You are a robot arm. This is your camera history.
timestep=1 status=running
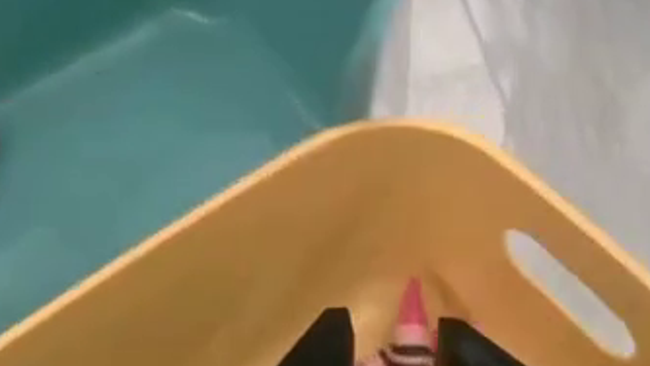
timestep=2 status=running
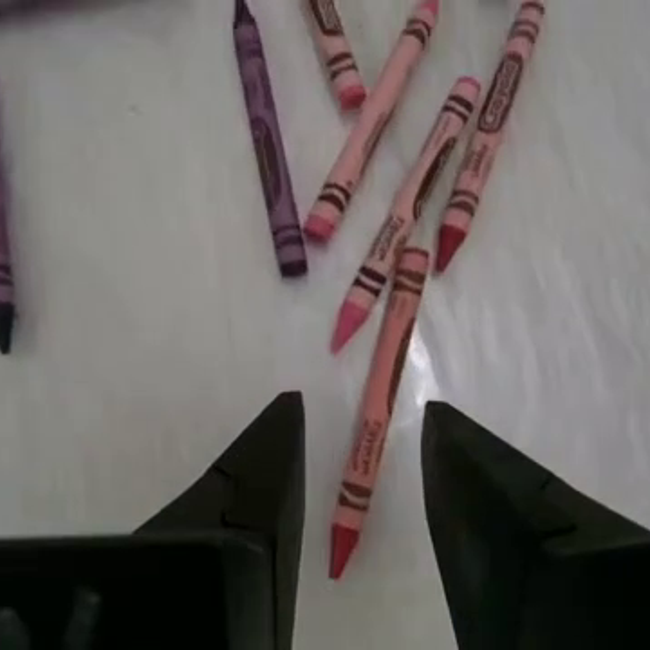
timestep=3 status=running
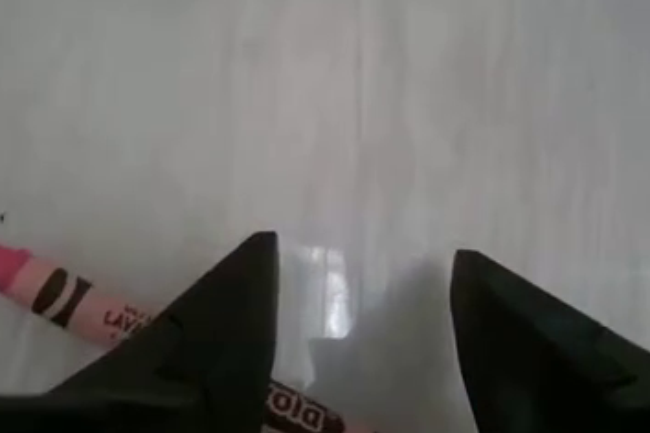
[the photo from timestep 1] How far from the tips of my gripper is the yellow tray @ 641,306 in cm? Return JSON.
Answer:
{"answer_cm": 4.3}
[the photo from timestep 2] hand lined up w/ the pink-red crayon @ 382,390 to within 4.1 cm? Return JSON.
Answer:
{"answer": true}
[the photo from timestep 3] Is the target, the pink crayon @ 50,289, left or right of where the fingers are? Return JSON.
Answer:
{"answer": "left"}
